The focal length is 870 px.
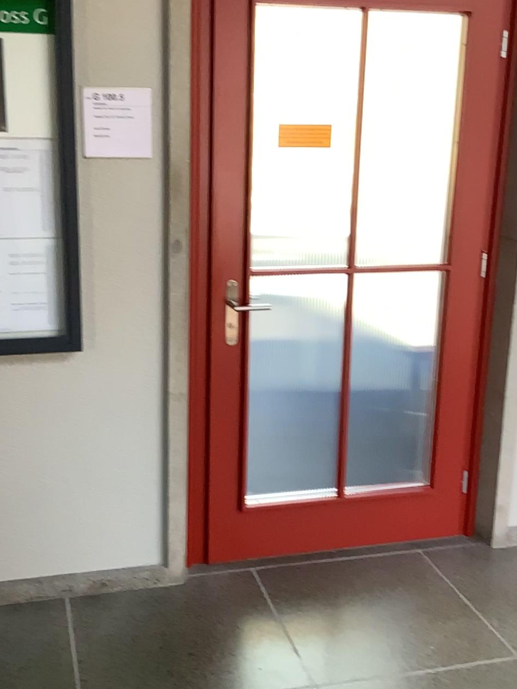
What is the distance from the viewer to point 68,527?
299 centimetres

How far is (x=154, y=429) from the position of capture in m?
2.98

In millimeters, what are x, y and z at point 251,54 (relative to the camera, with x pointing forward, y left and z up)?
(2807, 21, 945)

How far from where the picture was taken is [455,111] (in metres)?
3.07

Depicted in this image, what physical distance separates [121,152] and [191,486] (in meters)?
1.18

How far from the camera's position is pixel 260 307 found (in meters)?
3.03

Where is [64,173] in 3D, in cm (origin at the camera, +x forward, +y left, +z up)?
(267, 60, 53)

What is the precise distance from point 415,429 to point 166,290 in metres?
1.18

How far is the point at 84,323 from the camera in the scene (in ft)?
9.27

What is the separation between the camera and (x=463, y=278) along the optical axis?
3.28m

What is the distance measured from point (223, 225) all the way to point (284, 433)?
2.64 ft

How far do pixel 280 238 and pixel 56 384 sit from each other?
0.90 metres

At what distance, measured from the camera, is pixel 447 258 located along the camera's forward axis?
10.7 feet

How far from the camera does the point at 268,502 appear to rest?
127 inches

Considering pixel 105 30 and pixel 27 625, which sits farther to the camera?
pixel 27 625

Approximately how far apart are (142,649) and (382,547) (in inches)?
43.1

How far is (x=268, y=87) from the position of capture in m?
2.85

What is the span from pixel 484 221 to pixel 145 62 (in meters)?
1.37

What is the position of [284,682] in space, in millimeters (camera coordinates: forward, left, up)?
(2598, -76, -997)
